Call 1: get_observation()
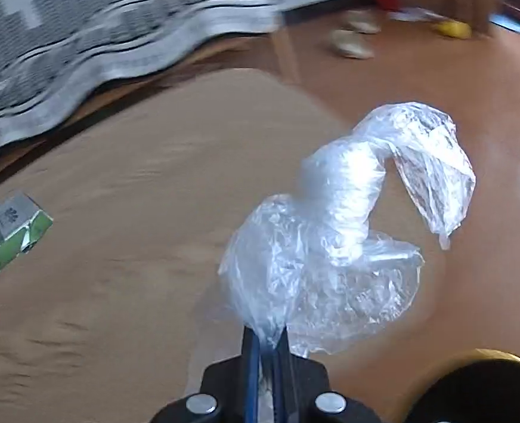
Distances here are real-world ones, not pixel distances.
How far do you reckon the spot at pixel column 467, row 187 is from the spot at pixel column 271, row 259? 9.0 cm
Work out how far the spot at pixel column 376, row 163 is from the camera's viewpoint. 12.9 cm
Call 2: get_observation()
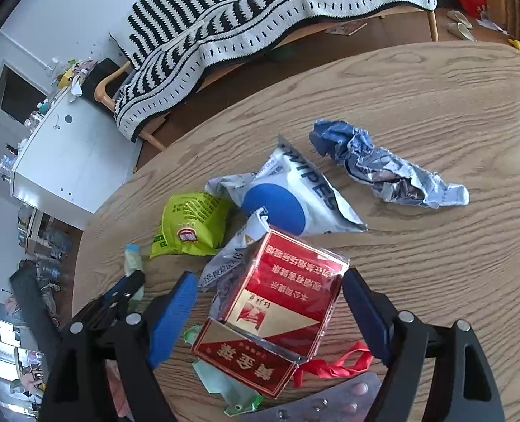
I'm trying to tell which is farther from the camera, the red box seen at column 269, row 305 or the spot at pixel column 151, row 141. the spot at pixel column 151, row 141
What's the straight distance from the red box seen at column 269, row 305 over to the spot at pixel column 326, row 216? 6.0 cm
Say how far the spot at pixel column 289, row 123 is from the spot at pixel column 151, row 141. 113.7 cm
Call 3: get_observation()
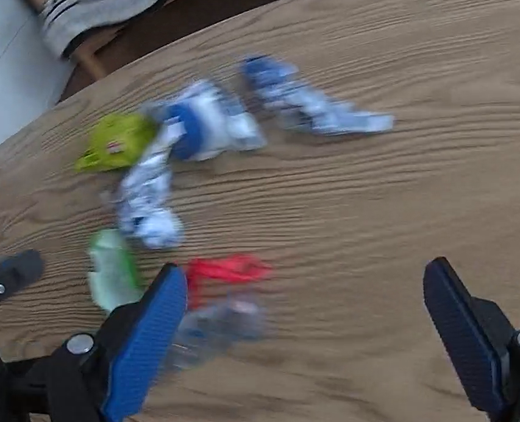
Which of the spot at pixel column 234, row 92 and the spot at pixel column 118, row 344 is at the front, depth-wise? the spot at pixel column 118, row 344
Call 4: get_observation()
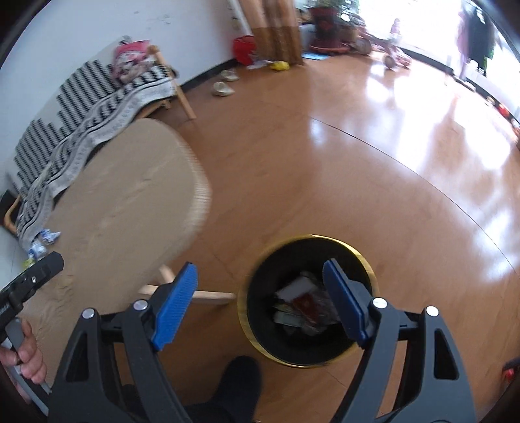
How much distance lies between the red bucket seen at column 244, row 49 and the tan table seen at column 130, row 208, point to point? 216.2 cm
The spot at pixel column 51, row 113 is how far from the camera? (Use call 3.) 51.1 cm
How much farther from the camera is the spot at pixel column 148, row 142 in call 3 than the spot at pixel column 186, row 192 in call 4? 6.0 cm
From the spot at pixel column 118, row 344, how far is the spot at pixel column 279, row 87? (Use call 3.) 22.6 cm
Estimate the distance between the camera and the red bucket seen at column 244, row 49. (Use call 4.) 156.9 cm
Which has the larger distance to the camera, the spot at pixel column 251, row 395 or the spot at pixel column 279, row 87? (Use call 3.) the spot at pixel column 279, row 87
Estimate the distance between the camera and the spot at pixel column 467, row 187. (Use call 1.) 13.6 cm
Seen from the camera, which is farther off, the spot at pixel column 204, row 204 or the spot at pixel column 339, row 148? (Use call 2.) the spot at pixel column 204, row 204
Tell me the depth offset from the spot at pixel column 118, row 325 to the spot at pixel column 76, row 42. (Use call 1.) 79.4 cm
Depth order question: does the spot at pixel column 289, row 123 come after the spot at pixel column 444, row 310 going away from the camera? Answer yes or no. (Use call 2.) yes
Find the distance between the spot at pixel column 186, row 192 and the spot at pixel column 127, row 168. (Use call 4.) 19.4 cm
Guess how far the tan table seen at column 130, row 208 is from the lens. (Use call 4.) 25.6 cm
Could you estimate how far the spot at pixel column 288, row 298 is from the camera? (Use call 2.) 10.7 cm
